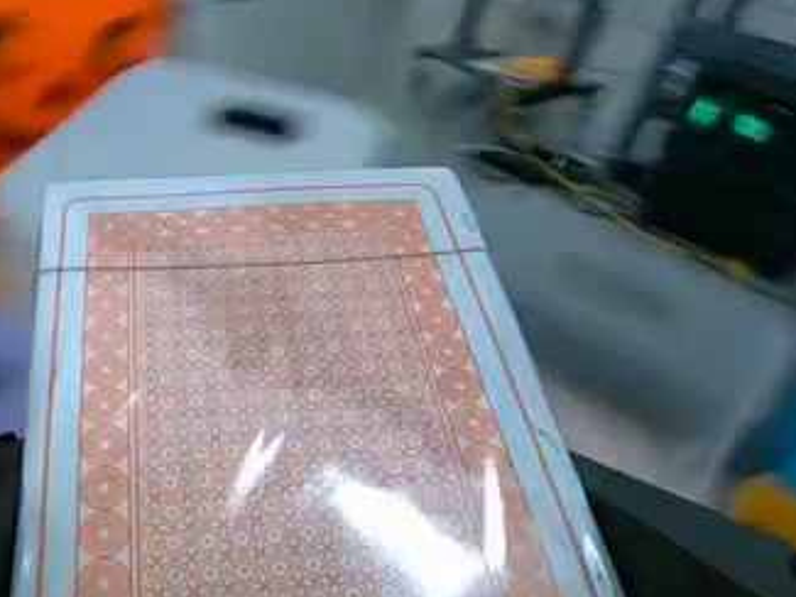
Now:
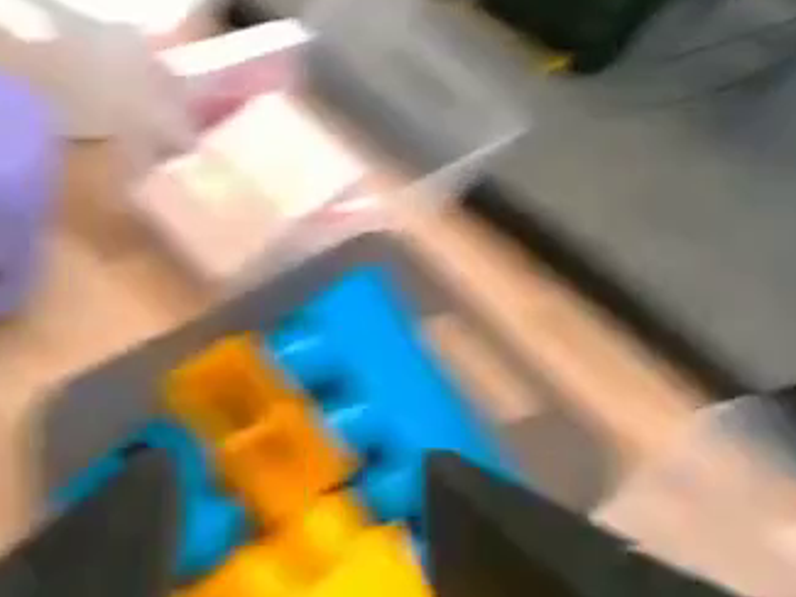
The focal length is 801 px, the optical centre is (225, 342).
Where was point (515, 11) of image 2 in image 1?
[688, 223]
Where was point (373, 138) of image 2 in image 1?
[559, 366]
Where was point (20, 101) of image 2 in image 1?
hidden
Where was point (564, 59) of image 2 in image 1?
[751, 267]
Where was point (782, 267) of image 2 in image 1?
out of view
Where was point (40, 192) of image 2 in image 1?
hidden
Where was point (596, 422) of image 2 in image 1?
out of view
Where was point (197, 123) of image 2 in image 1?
hidden
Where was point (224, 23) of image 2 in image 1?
hidden
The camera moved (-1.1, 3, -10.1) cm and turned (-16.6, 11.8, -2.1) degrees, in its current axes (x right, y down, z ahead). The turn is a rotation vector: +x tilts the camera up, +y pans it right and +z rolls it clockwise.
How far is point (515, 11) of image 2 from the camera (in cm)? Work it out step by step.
Same point in image 1: (688, 223)
Lens distortion: small
Without the rotation = (688, 223) rotated by (16.6, -11.8, 2.1) degrees = (524, 6)
Disparity in x = 524 - 515 = 9 px, too small to triangulate
Depth by eye ~ 266.3 cm
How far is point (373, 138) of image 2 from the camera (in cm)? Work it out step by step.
Same point in image 1: (559, 366)
Lens distortion: small
Without the rotation = (559, 366) rotated by (16.6, -11.8, 2.1) degrees = (388, 143)
Disparity in x = 388 - 373 = 15 px
Pixels from centre = 388 - 225 = 163 px
Depth = (focal length * move right - pixels from centre * move ahead) / disparity = (801 * (-1.1) - 163 * (-10.1)) / 15 = (-881.1 - (-1646.3)) / 15 = 765.2 / 15 = 51.0 cm
